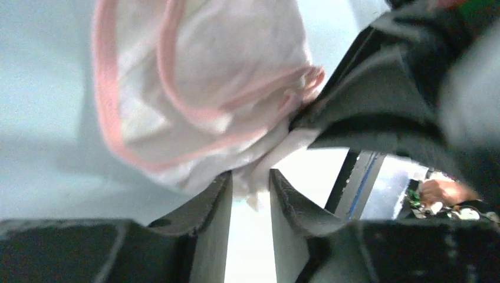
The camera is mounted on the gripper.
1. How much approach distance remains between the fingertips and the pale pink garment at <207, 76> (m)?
0.020 m
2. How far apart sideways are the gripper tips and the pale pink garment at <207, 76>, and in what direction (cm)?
Left: 2.0 cm
